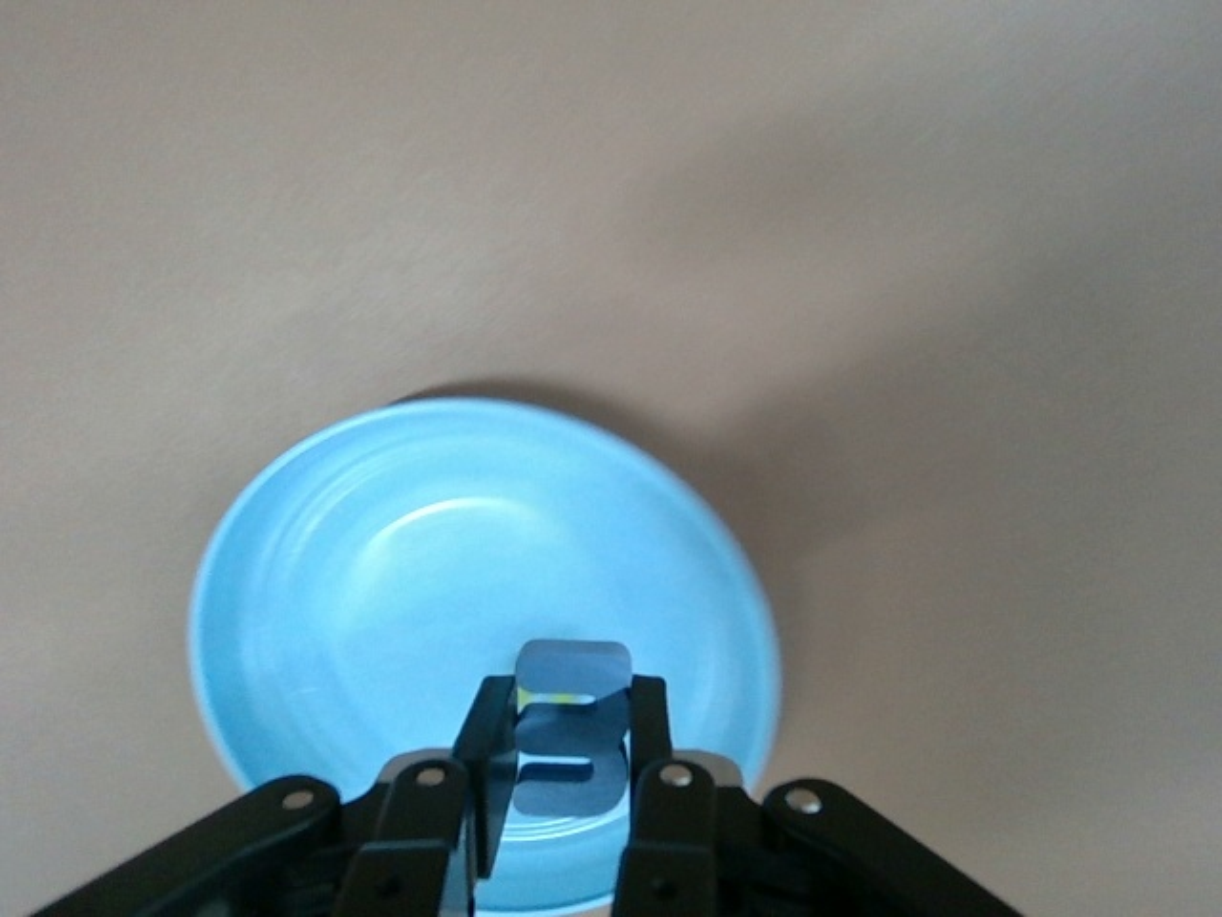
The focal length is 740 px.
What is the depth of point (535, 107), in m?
0.22
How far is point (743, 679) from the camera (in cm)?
24.8
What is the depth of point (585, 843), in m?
0.28
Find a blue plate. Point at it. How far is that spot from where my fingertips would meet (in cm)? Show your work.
Where the fingertips would meet: pixel (570, 746), depth ≈ 16.4 cm
Blue plate: pixel (434, 533), depth ≈ 25.8 cm
Forward = object depth − fingertip depth = 25.8 − 16.4 = 9.4 cm
Right of the fingertips ≈ -5.3 cm
Down from the fingertips ≈ -3.9 cm
Total distance = √(forward² + right² + down²) = √(9.4² + (-5.3)² + (-3.9)²) = 11.5 cm
